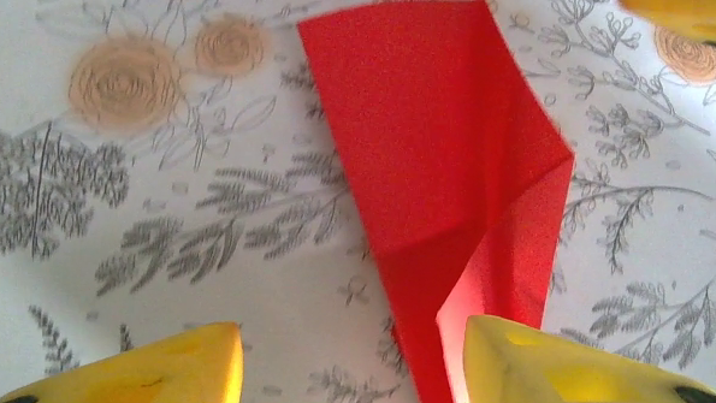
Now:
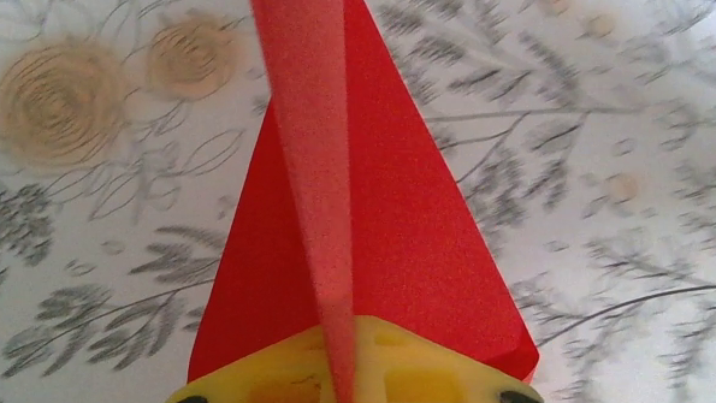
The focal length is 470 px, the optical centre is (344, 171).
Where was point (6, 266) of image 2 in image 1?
[92, 208]
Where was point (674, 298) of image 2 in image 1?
[600, 200]
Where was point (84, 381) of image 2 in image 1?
[166, 294]
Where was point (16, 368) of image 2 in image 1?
[107, 288]
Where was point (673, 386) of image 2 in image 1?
[609, 260]
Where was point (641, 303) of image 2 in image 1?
[579, 205]
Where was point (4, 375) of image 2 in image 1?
[98, 294]
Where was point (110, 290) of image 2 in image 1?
[180, 221]
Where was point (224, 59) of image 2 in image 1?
[255, 47]
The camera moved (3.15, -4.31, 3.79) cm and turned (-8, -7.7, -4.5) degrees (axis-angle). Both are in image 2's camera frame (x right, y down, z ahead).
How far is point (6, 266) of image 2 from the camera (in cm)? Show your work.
Match in image 1: (92, 208)
Lens distortion: small
Without the rotation = (92, 208) rotated by (8, 7.7, 4.5) degrees = (169, 126)
Parallax in x = 169 - 6 = 163 px
Pixels from centre = 169 - 344 = -175 px
Depth = (focal length * move right - pixels from centre * move ahead) / parallax = (470 * 3.15 - (-175) * 3.79) / 163 = (1480.5 - (-663.25)) / 163 = 2143.75 / 163 = 13.2 cm
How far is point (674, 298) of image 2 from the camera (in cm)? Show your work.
Match in image 1: (600, 200)
Lens distortion: small
Without the rotation = (600, 200) rotated by (8, 7.7, 4.5) degrees = (688, 158)
Parallax in y = 158 - 298 = -140 px
Pixels from centre = 158 - 171 = -13 px
Depth = (focal length * move down - pixels from centre * move ahead) / parallax = (470 * (-4.31) - (-13) * 3.79) / (-140) = (-2025.7 - (-49.27)) / (-140) = -1976.43 / (-140) = 14.1 cm
